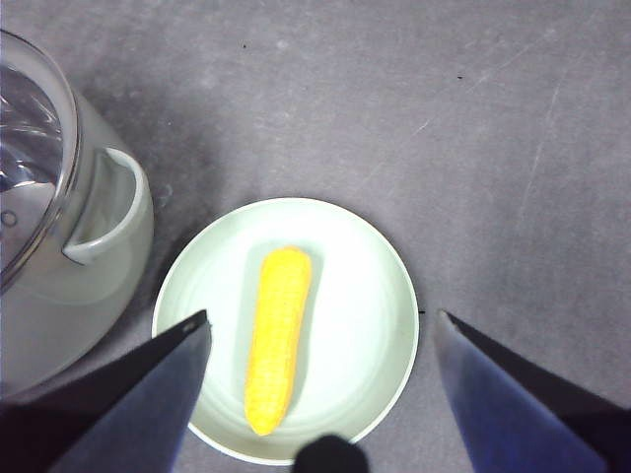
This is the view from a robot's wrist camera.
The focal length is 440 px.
Q: Give the 3D coordinates of the corn relative to the camera origin, in centimeters, with the axis convention x right, y down, z forward.
A: (-3.4, 7.3, 31.8)
